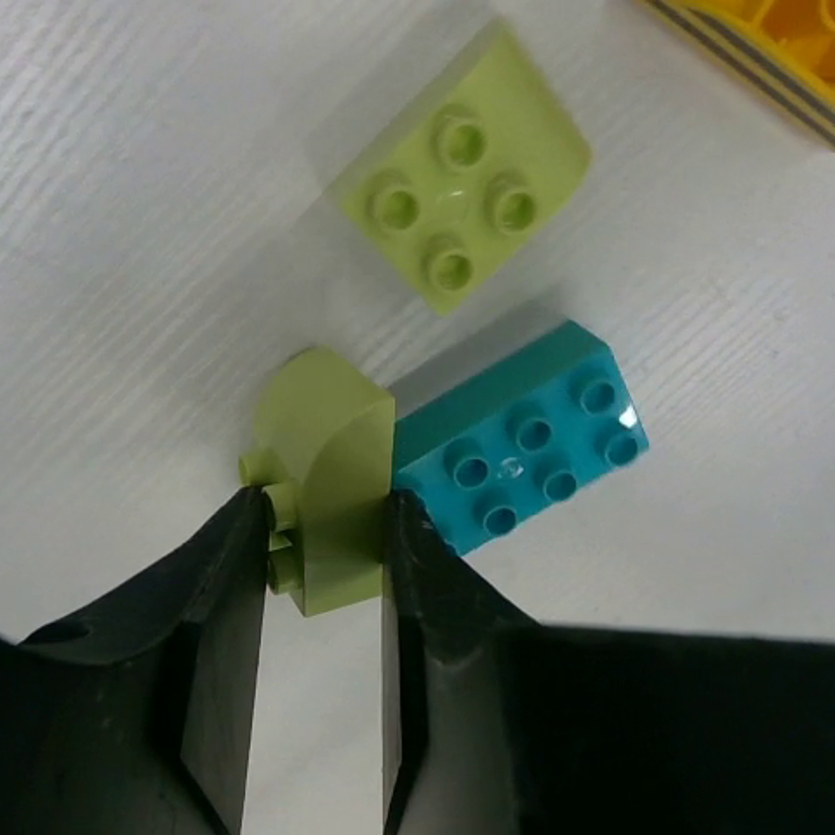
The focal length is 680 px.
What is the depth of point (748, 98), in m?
0.144
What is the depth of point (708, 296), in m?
0.165
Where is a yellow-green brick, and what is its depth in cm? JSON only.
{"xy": [482, 157], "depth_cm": 12.2}
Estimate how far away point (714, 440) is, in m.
0.185
